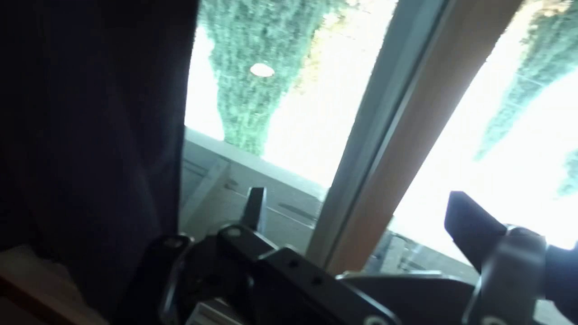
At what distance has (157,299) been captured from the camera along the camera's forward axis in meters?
0.083

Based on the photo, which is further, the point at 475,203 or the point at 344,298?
the point at 475,203

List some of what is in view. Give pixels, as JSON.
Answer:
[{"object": "curtain", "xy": [104, 118]}]

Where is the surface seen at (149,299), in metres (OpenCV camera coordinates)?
(-0.036, 0.034, 0.083)

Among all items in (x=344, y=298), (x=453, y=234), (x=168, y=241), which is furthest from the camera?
(x=453, y=234)

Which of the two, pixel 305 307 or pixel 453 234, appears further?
pixel 453 234

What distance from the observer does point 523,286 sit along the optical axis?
8.3 centimetres

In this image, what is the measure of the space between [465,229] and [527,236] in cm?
2.7

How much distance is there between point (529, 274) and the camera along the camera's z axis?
87 millimetres

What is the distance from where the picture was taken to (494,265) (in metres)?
0.091

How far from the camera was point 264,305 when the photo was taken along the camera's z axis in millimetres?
99

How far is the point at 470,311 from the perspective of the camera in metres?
0.072

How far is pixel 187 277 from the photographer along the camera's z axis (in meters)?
0.102

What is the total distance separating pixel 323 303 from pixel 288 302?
14 mm

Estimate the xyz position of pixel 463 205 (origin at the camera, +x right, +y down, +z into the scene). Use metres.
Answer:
(0.075, 0.018, 0.144)

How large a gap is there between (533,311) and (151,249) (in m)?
0.102

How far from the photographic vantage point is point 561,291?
0.113 m
